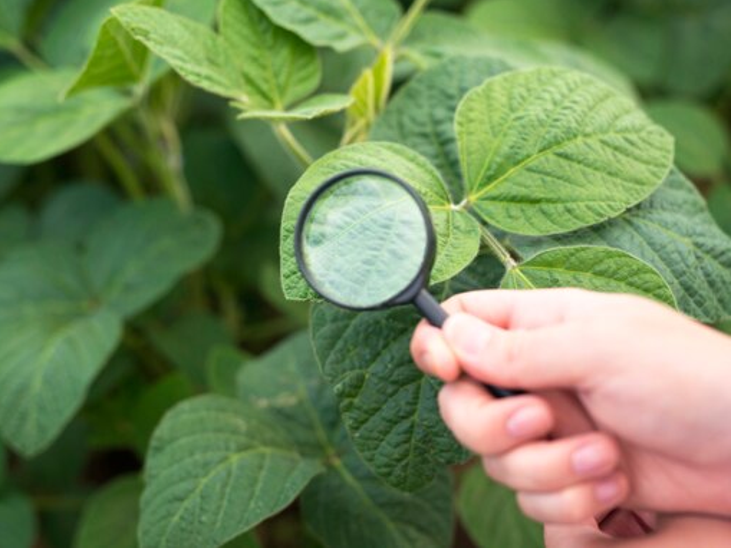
The green leaf at (678, 250) sits 41 centimeters from the camera.
The magnifying glass at (369, 244) sits 38 centimeters from the camera.
The magnifying glass rim at (427, 250) has a depth from the camera of 36 centimeters.
